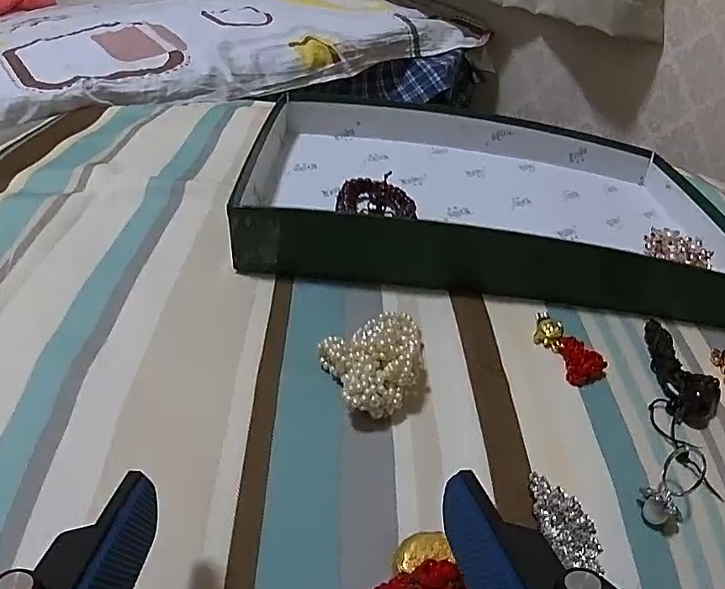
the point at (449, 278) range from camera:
24.1 centimetres
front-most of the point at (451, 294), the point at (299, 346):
The point at (299, 346)
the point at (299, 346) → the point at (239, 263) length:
5.7 centimetres
